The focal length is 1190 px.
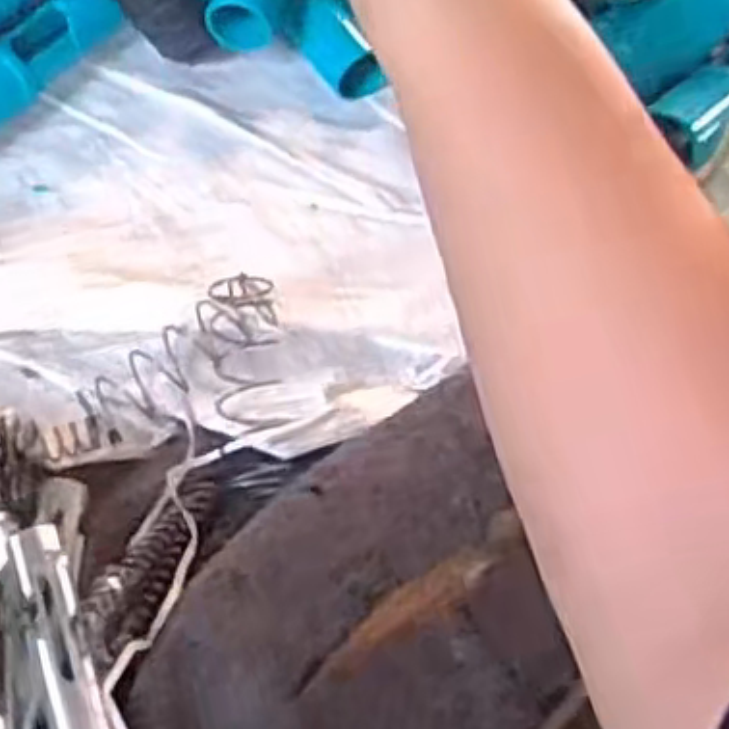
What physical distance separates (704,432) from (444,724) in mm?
111

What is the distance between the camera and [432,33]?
316mm

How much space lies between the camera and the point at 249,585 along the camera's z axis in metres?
0.357

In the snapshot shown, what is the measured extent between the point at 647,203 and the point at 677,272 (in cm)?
1.9

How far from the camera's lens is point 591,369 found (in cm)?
33.1

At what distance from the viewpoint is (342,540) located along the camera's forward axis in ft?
1.220

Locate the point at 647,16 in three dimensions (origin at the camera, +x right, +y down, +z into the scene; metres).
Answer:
(0.122, -0.152, 0.526)

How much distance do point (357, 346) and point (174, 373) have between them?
72 millimetres

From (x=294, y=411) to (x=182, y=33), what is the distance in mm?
201

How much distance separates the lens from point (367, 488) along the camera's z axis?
0.386 m

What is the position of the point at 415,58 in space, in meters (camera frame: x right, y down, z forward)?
(0.014, -0.084, 0.322)

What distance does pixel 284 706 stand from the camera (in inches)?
13.43

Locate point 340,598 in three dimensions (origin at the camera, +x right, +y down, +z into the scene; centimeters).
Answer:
(-0.8, 6.8, 35.7)

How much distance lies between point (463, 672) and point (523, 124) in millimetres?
157

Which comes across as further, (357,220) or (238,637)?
(357,220)

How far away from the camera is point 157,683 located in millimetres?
348

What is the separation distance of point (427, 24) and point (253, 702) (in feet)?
0.635

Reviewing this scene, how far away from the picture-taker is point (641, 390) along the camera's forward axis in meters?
0.323

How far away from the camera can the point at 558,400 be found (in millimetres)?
340
